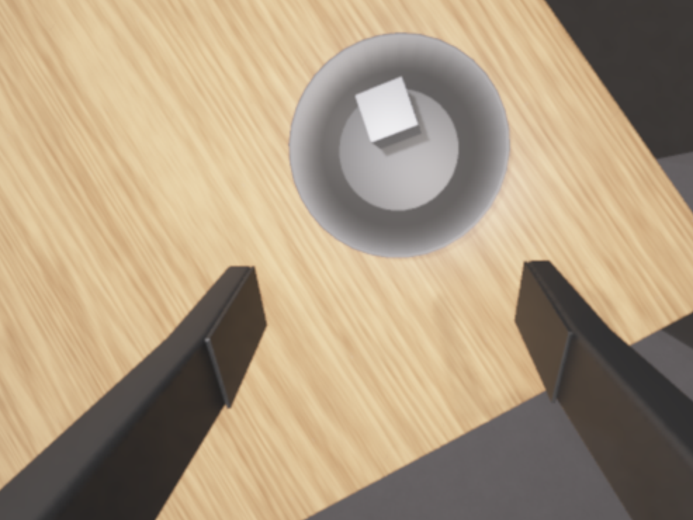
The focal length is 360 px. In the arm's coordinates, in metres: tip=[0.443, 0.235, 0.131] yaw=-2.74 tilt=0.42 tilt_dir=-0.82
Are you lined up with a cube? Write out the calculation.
Cube: pixel (388, 114)
Spot straight below the gripper: (430, 230)
Error right in the picture ≈ -0.030 m
Error up in the picture ≈ 0.096 m
Picture right, in the arm's axes = (cos(yaw), sin(yaw)) = (cos(-2.74), sin(-2.74)) = (-0.920, -0.391)
Picture up, in the arm's axes = (-sin(yaw), cos(yaw)) = (0.391, -0.920)
Move = error right × picture right + error up × picture up = -0.030 × (-0.920, -0.391) + 0.096 × (0.391, -0.920) = (0.065, -0.077) m
Target = tip + move = (0.443, 0.235) + (0.065, -0.077) = (0.508, 0.158) m
Length of the move = √(0.065² + (-0.077)²) = 0.101 m
Lined up (within 0.02 m)? 0.101 ≥ 0.02, so no
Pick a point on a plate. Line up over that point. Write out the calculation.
Plate: pixel (411, 173)
Spot straight below the gripper: (430, 230)
Error right in the picture ≈ -0.016 m
Error up in the picture ≈ 0.051 m
Picture right, in the arm's axes = (cos(yaw), sin(yaw)) = (cos(-2.74), sin(-2.74)) = (-0.920, -0.391)
Picture up, in the arm's axes = (-sin(yaw), cos(yaw)) = (0.391, -0.920)
Move = error right × picture right + error up × picture up = -0.016 × (-0.920, -0.391) + 0.051 × (0.391, -0.920) = (0.035, -0.041) m
Target = tip + move = (0.443, 0.235) + (0.035, -0.041) = (0.478, 0.194) m
Length of the move = √(0.035² + (-0.041)²) = 0.054 m
Already lined up (within 0.02 m)? 0.054 ≥ 0.02, so no
